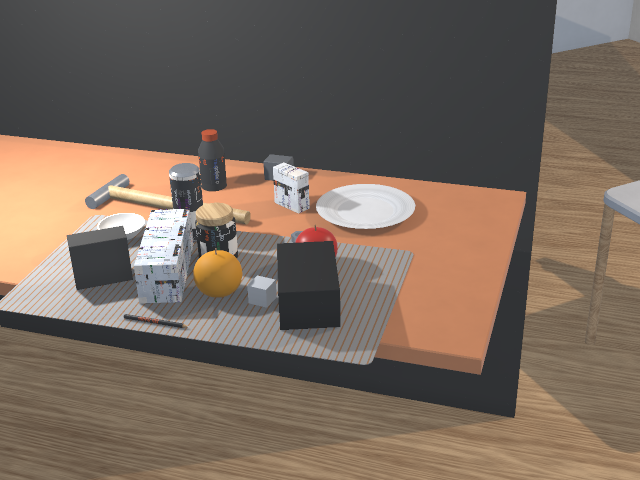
greater camera distance (the plate near column 365, row 206, pixel column 255, row 296) ... the plate near column 365, row 206
measured distance the box near column 100, row 257 to the plate near column 365, row 206 ... 1.7 ft
the hammer near column 142, row 197 to the bottle near column 212, row 162 straight line ... 0.5 ft
